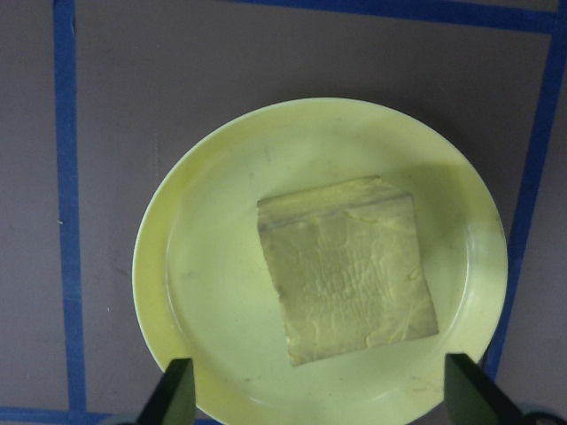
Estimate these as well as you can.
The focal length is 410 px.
Give the pixel coordinates of a yellow plate.

205,266

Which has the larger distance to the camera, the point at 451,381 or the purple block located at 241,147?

Purple block not visible.

Given the point at 5,312 and the point at 311,216, return the one farther from the camera.

The point at 5,312.

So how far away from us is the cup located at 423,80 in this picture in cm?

Not in view.

Can you tell how far the point at 120,411 is from the camera in cm?

23.8 centimeters.

